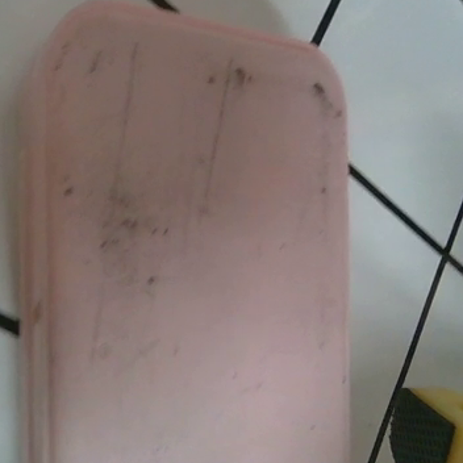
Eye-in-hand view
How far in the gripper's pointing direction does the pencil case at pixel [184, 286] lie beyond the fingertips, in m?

0.033 metres.

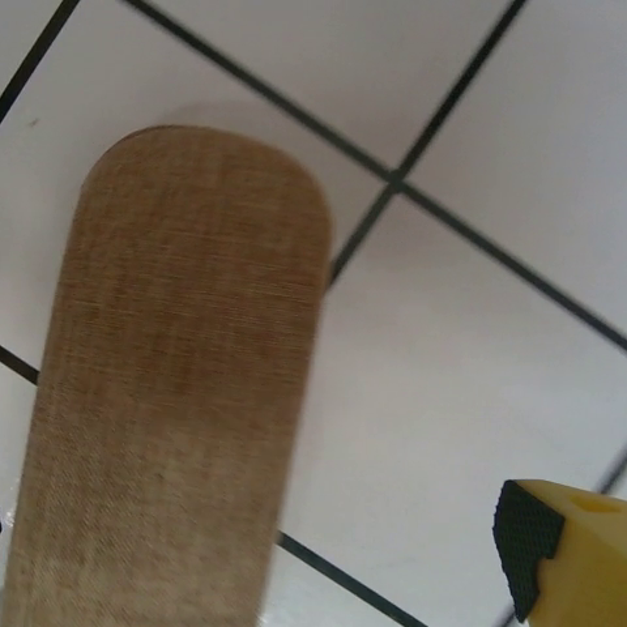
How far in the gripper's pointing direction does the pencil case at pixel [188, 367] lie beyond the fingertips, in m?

0.029 metres.

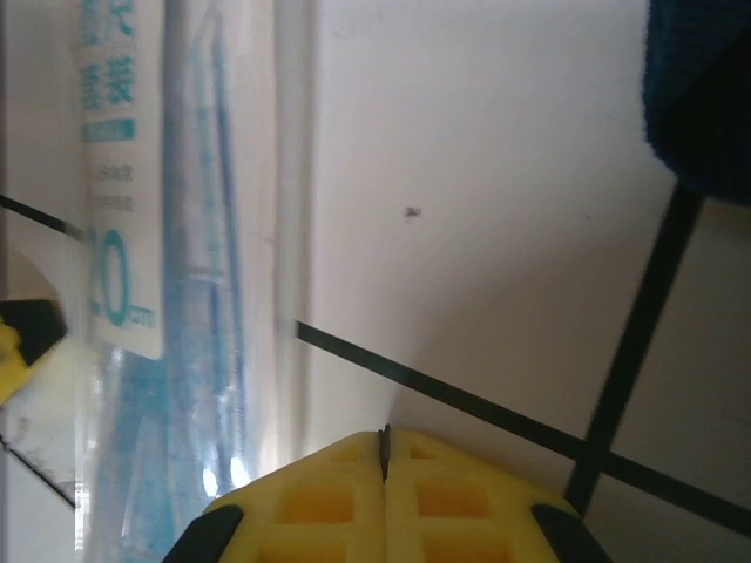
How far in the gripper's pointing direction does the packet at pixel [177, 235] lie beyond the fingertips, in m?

0.045 metres.

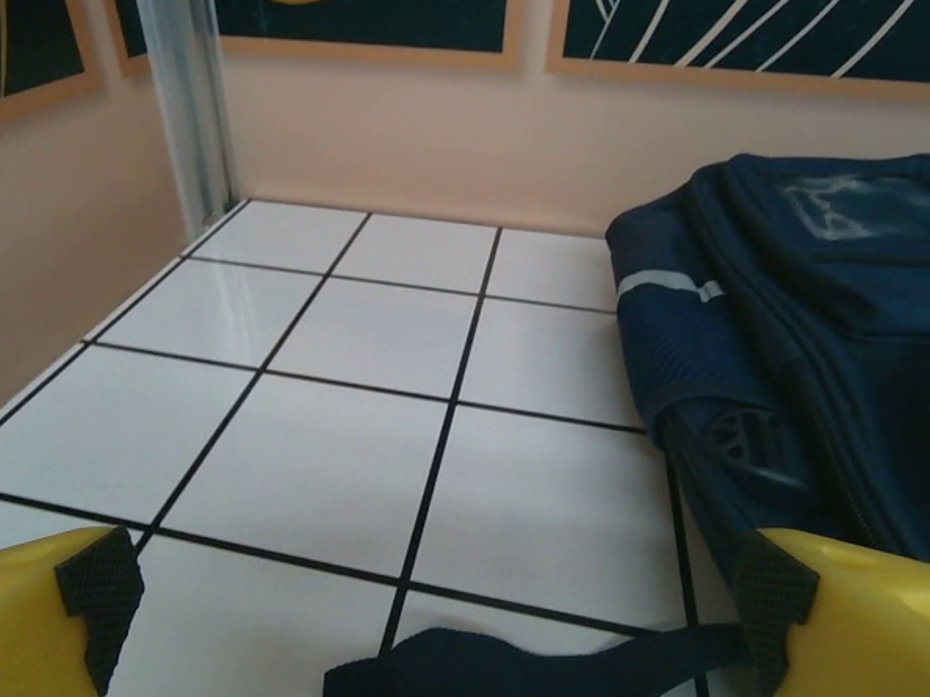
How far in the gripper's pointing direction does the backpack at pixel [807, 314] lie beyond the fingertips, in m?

0.143 metres.

